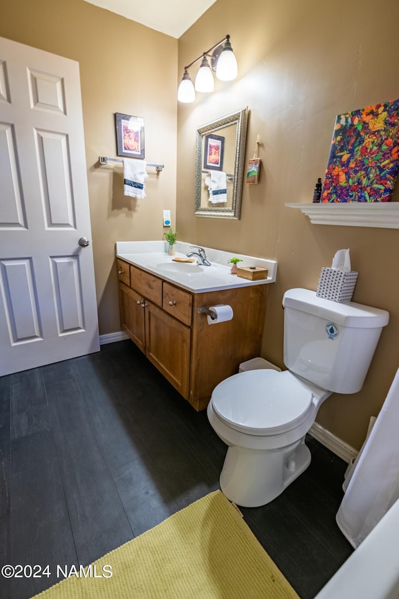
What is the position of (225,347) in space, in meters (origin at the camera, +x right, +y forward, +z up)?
(0.15, 1.54, -0.28)

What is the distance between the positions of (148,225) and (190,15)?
4.71ft

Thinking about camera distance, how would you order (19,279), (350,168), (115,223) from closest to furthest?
(350,168)
(19,279)
(115,223)

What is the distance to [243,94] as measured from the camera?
5.32ft

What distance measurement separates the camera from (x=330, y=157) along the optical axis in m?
1.21

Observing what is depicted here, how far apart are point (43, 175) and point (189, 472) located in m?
1.95

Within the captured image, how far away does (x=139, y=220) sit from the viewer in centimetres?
227

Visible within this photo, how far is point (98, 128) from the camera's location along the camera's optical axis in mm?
1944

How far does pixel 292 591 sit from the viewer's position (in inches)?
34.7

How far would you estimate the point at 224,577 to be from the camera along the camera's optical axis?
3.00ft

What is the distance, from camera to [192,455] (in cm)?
136

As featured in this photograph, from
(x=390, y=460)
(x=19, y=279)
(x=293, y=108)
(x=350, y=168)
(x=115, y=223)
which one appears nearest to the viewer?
(x=390, y=460)

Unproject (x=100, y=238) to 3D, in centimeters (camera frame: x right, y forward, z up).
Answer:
(-79, 214, 48)

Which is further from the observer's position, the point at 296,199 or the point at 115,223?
the point at 115,223

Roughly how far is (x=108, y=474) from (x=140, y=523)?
0.91ft

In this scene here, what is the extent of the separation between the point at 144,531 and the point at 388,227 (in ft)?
4.97

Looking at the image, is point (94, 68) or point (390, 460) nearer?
point (390, 460)

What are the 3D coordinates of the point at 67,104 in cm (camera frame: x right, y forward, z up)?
(-84, 173, 125)

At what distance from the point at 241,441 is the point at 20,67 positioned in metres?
2.28

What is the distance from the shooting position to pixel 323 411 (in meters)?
1.44

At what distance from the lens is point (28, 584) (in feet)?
2.90

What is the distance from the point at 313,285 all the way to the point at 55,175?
69.2 inches

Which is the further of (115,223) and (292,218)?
(115,223)
